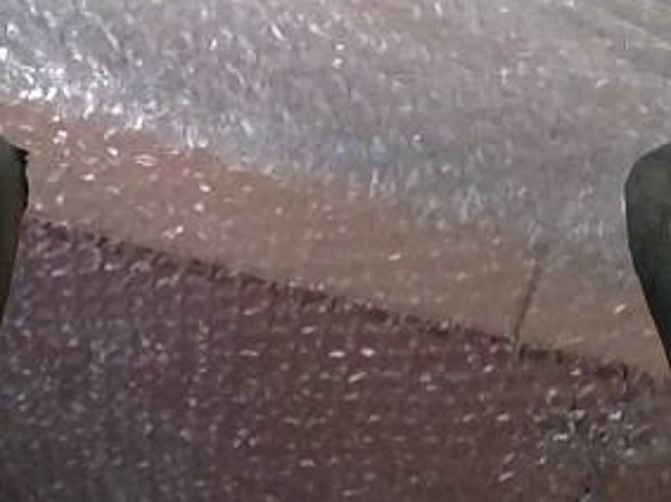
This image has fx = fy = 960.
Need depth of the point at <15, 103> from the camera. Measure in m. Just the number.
0.278
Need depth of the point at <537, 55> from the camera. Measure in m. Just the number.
0.292
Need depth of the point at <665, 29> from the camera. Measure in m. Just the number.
0.315
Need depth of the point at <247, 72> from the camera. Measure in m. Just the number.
0.278
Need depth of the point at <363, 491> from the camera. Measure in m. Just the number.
0.372
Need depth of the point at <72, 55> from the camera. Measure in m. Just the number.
0.279
